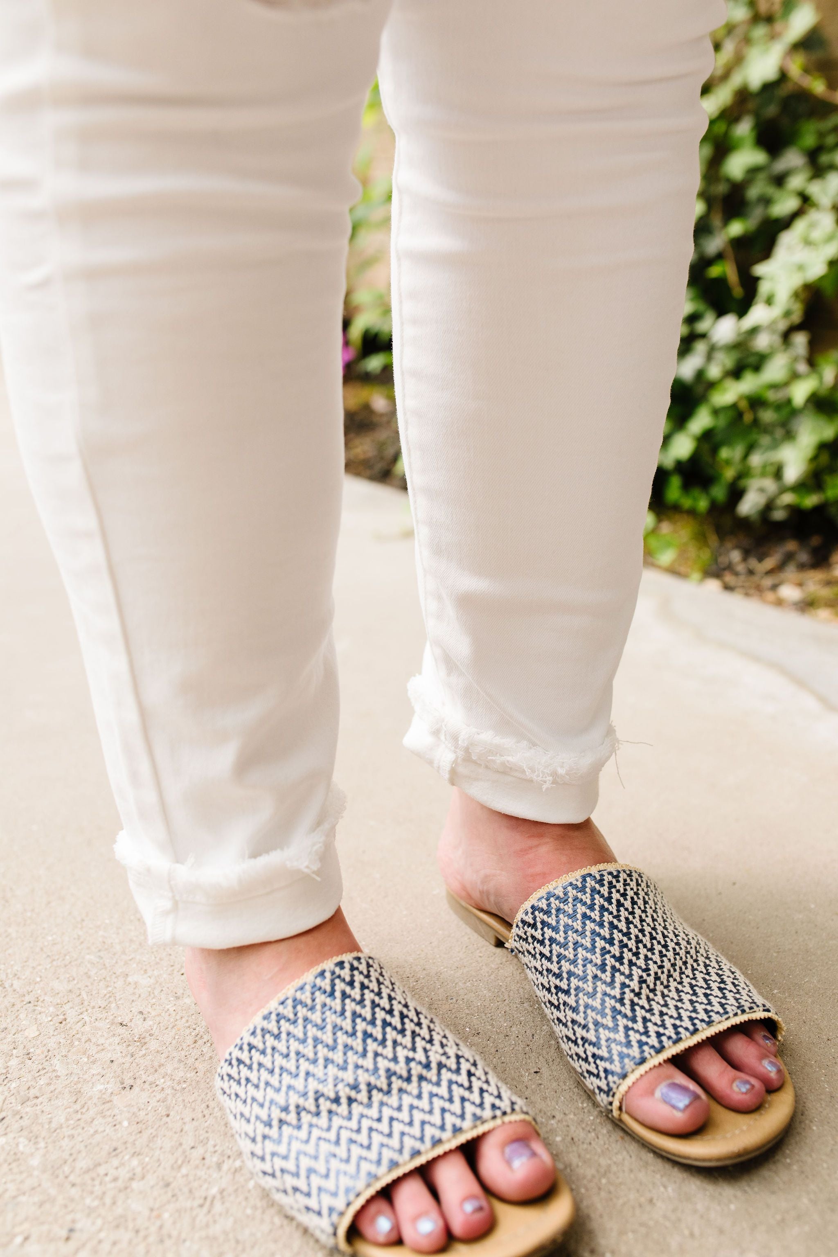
Query: From the camera, how far is the woven chevron strap near (350, 1093)?
Result: 67.4 cm
Query: Estimate the distance that separates the slide sandal near (636, 999) and the tan cork footbed near (720, 1121).
Result: 7.2 cm
Query: what is distance of the slide sandal near (636, 999) to the camera
Result: 73.1 cm
Query: Which has the lower depth value, the rolled jean cuff near (237, 893) or the spot at pixel (324, 22)?
Result: The spot at pixel (324, 22)
Query: Tell me the distance between the camera and the tan cork footbed near (720, 1121).
Result: 69.8 cm
Query: Range to the spot at pixel (151, 431)?
Result: 61.6 cm
